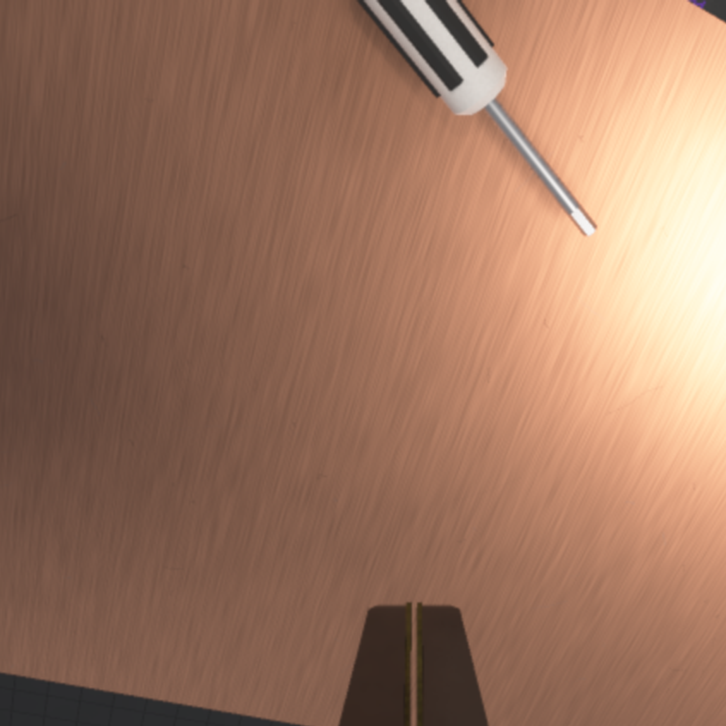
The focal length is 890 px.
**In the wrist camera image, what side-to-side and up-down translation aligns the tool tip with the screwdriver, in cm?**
1.5 to the right and 6.2 up

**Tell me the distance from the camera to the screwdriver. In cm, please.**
25.0

